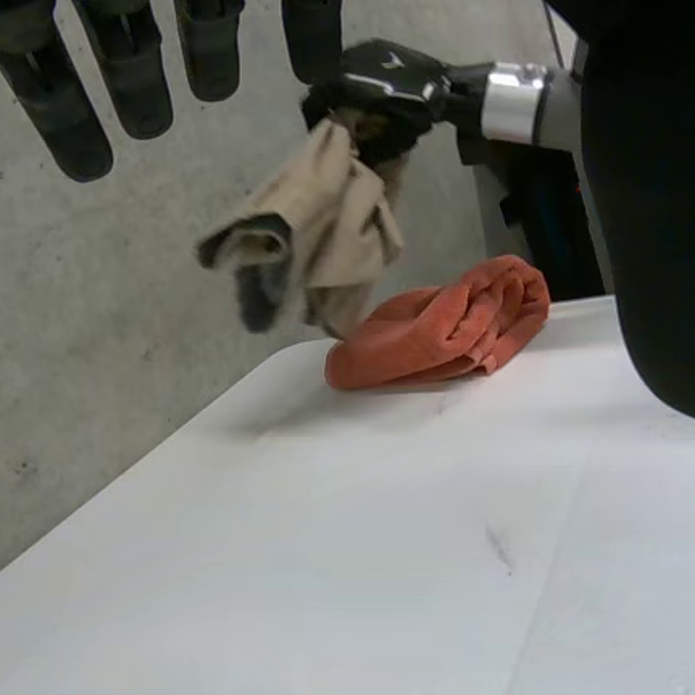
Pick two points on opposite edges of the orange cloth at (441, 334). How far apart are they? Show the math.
Actual size ≈ 26.3 cm
Edge pixels: (326, 379), (547, 294)
Apparent size = √((547 - 326)² + (379 - 294)²) = 237 px
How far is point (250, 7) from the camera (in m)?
1.072
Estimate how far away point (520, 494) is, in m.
0.446
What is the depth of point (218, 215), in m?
0.953
